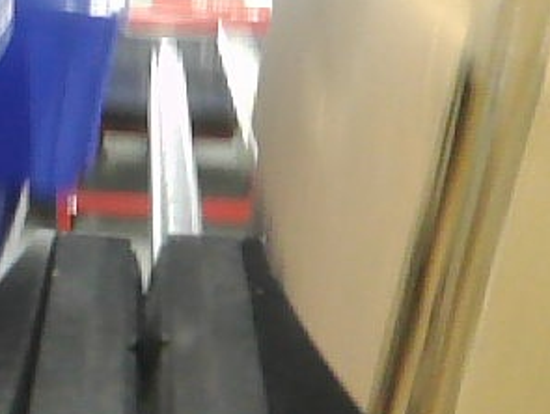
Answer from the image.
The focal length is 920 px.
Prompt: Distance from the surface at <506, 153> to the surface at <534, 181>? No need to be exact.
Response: Around 0.01 m

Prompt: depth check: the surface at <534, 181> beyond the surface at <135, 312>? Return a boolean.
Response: True

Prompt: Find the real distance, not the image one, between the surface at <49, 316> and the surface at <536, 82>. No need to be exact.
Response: Around 0.15 m

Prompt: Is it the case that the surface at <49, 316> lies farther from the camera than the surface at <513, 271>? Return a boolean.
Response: False

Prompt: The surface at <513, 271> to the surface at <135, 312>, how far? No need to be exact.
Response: Around 0.16 m

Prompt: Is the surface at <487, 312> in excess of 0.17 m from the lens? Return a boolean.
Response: True

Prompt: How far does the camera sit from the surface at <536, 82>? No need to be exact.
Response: Around 0.22 m

